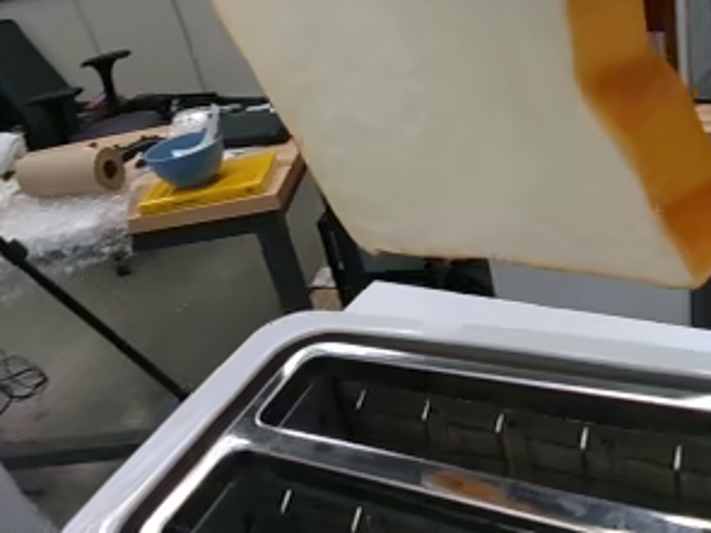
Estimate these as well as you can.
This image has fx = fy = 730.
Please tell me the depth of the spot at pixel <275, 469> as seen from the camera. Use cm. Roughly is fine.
22 cm
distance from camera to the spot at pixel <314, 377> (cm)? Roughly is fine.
26 cm
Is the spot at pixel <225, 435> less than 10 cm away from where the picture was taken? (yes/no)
No
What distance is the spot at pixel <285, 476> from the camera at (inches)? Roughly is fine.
9 in
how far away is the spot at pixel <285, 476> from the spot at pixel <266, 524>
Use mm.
21 mm
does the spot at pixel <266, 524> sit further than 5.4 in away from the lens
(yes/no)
Yes
